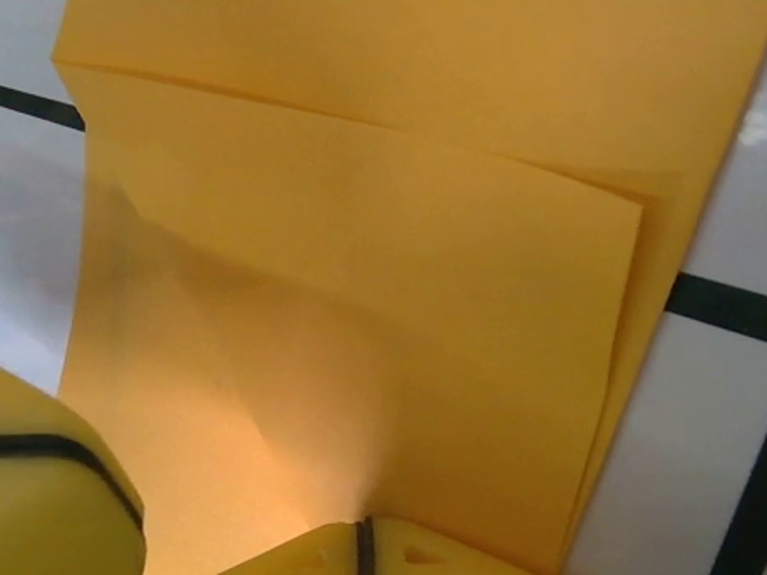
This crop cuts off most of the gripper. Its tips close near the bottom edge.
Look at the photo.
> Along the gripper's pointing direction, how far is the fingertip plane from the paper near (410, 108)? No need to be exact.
0.01 meters.
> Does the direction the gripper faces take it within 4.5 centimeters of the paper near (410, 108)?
no
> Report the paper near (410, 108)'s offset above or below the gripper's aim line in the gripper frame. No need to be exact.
Up by 0.06 meters.
